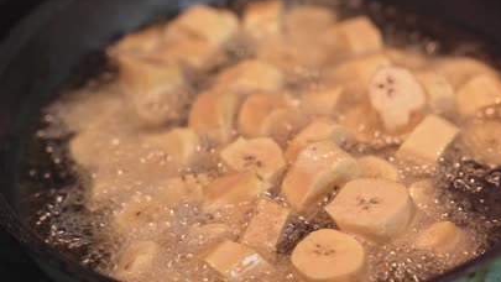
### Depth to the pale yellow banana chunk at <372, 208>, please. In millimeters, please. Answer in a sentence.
Relative to the camera, the pale yellow banana chunk at <372, 208> sits at a depth of 480 millimeters.

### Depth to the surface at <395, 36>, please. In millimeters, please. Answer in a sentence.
Relative to the camera, the surface at <395, 36> sits at a depth of 618 millimeters.

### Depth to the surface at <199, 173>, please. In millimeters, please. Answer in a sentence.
Relative to the camera, the surface at <199, 173> sits at a depth of 530 millimeters.

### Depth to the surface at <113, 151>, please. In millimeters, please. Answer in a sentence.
Relative to the camera, the surface at <113, 151> sits at a depth of 550 millimeters.

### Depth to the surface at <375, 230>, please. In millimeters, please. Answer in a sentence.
Relative to the camera, the surface at <375, 230> sits at a depth of 474 millimeters.

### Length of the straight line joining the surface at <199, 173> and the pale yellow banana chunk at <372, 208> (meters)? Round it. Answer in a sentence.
The surface at <199, 173> and the pale yellow banana chunk at <372, 208> are 0.09 meters apart.

